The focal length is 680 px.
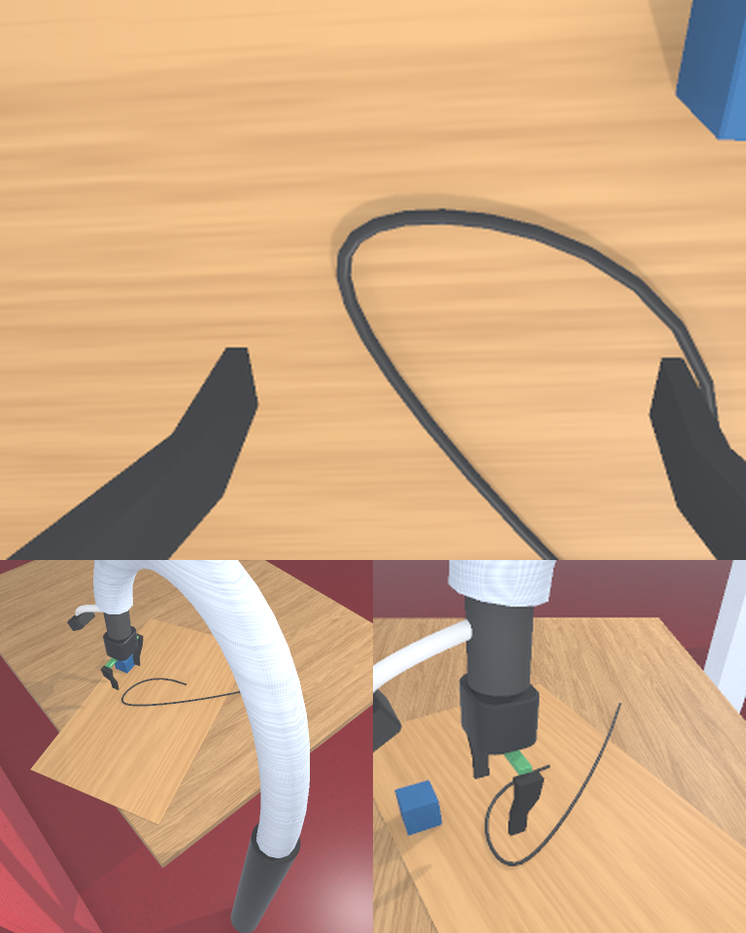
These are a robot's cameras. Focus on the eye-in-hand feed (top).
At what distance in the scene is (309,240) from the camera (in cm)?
19.8

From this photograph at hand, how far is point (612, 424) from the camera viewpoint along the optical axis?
0.217 m

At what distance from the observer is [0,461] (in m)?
0.261

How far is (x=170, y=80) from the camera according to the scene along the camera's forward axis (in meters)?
0.181

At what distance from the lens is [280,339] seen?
218mm

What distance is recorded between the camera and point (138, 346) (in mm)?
226

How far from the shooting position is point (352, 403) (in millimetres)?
227

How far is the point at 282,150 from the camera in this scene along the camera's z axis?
0.186 metres

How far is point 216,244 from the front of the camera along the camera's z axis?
0.203 m
